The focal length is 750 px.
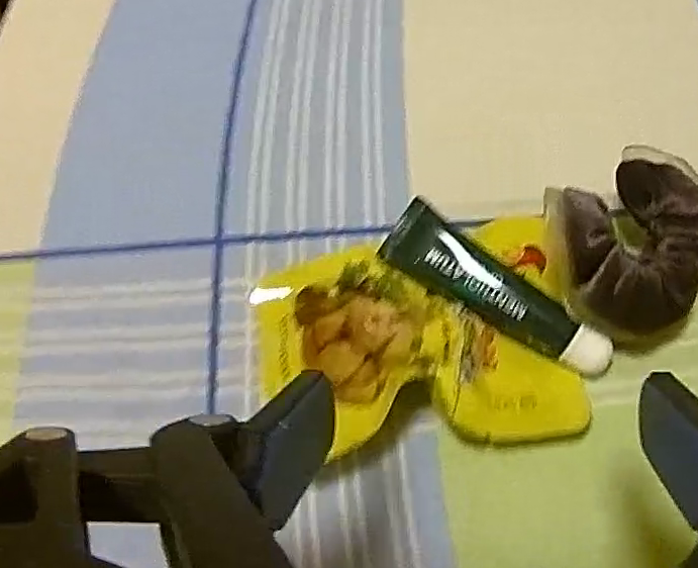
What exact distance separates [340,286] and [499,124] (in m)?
0.101

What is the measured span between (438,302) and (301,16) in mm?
168

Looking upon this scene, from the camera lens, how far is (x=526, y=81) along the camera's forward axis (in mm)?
307

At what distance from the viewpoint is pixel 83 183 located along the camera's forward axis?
0.299 meters

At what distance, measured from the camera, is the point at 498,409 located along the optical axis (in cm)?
23.2

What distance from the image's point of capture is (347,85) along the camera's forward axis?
1.028 feet

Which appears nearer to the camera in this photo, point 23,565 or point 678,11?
point 23,565

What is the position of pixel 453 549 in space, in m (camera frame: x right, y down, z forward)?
(0.029, 0.081, 0.219)

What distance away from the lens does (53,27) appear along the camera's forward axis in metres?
0.349

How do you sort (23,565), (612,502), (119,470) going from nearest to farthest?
(23,565), (119,470), (612,502)

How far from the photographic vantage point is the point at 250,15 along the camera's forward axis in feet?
1.113

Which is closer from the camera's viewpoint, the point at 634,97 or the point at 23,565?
the point at 23,565

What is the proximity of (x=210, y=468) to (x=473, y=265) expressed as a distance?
0.164 metres

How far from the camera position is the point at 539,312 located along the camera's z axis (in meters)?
0.238

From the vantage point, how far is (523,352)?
9.59 inches

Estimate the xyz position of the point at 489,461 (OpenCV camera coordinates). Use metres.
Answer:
(0.043, 0.056, 0.231)

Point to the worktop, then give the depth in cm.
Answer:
[514, 13], 32.8 cm

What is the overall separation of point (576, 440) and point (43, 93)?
27.4 centimetres
